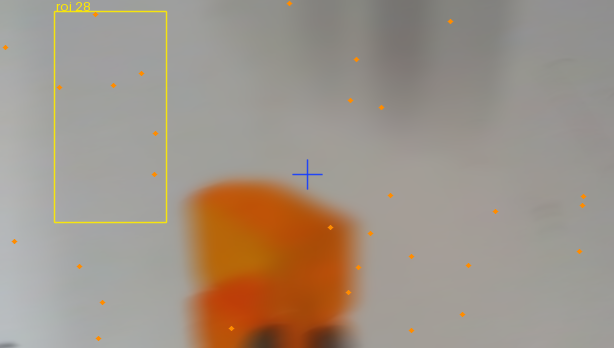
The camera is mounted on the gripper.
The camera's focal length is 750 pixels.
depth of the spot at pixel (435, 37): 8.3 inches
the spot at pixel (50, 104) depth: 12.9 inches
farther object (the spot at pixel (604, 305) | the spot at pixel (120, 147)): The spot at pixel (120, 147)
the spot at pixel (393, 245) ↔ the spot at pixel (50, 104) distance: 6.8 inches
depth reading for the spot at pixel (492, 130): 8.2 inches
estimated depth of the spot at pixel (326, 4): 9.0 inches
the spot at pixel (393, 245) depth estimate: 9.4 inches
